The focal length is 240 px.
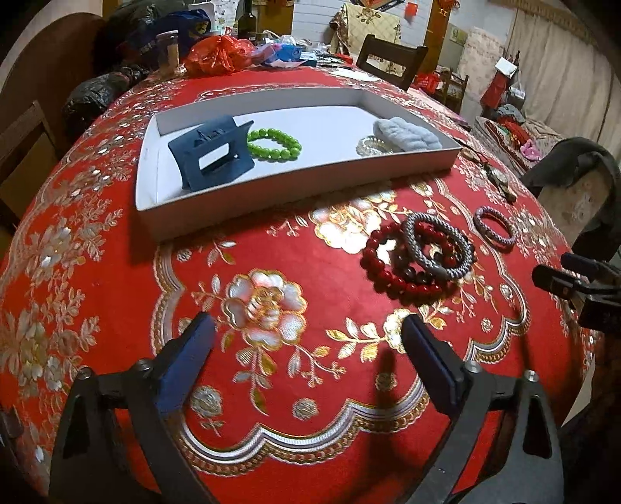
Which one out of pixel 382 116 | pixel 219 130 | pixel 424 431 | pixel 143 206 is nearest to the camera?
pixel 424 431

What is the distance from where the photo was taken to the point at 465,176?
0.826 feet

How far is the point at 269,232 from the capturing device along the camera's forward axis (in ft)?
0.532

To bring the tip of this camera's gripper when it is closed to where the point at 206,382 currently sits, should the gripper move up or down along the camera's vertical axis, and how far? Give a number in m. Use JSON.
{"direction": "down", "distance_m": 0.031}

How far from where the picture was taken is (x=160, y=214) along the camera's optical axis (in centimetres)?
12.9

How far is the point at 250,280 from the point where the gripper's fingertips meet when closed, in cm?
3.9

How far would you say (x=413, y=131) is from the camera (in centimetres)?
22.3

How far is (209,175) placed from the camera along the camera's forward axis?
0.563 feet

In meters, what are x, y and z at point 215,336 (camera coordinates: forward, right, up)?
(0.112, -0.047, -0.043)

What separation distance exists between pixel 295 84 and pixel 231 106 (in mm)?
242

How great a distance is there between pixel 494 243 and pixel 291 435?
0.235 m

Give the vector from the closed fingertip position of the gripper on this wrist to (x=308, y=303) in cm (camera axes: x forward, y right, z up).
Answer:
(0.3, 0.1, 0.6)

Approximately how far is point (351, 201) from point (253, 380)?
0.494 feet

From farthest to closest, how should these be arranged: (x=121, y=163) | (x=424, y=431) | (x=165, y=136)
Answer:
(x=165, y=136)
(x=121, y=163)
(x=424, y=431)

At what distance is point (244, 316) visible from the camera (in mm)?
125

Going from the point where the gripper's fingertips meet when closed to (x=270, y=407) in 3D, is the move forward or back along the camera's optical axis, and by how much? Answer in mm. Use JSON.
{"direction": "back", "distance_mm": 33}

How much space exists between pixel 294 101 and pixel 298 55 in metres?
0.470

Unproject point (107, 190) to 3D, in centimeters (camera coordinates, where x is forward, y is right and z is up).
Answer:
(18.1, -21.1, 6.6)

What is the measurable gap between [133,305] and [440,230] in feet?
0.732

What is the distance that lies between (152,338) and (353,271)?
0.423 feet

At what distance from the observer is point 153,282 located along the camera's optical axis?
130mm

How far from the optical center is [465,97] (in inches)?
89.80

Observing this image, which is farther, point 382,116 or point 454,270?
point 382,116

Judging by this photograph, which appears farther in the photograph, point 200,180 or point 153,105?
point 153,105

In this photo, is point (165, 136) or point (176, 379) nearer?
point (176, 379)

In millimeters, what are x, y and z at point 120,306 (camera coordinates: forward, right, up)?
(116, -119, -34)

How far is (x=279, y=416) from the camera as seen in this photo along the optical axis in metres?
0.095
